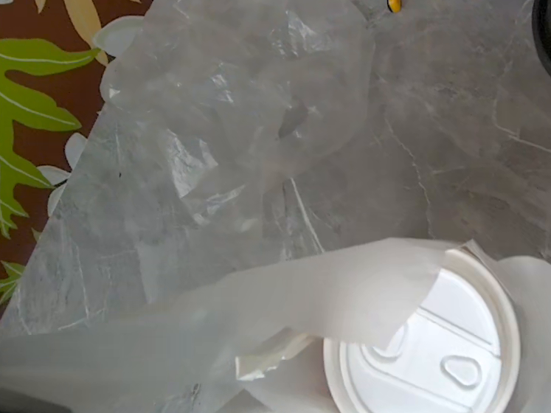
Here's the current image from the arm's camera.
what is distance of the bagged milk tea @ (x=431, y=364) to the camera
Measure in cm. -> 16.8
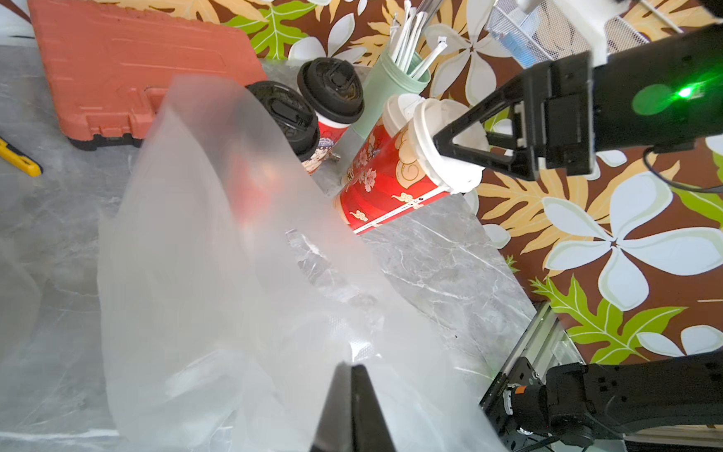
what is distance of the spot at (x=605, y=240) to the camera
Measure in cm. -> 59.7
